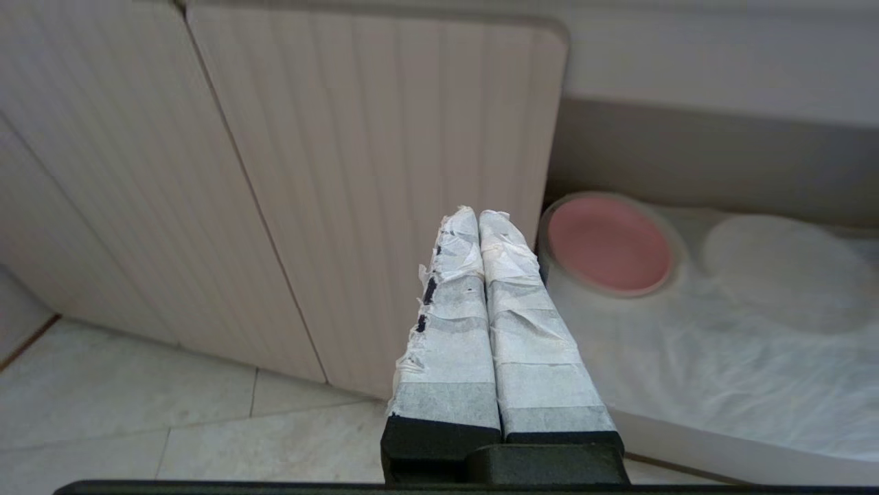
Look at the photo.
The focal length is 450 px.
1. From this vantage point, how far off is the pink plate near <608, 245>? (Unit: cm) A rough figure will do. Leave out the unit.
75
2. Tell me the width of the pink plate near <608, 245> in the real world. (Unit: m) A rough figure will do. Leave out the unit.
0.20
